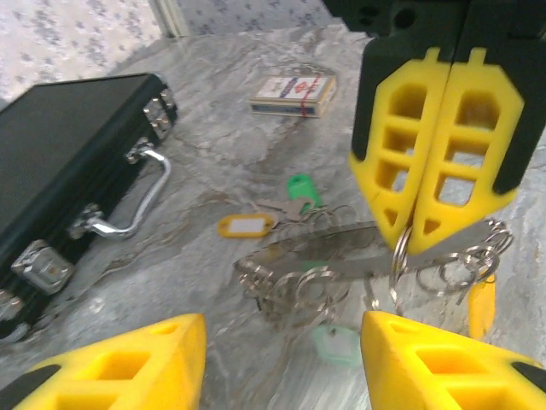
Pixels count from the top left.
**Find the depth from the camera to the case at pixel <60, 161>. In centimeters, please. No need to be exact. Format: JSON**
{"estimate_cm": 29}

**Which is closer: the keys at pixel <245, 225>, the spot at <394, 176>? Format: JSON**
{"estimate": "spot at <394, 176>"}

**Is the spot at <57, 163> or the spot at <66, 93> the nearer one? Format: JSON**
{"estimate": "spot at <57, 163>"}

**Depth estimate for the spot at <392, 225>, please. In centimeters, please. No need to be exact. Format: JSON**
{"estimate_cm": 12}

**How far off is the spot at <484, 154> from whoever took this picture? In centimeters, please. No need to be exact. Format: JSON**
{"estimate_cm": 10}

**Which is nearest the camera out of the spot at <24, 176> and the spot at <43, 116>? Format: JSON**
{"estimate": "spot at <24, 176>"}

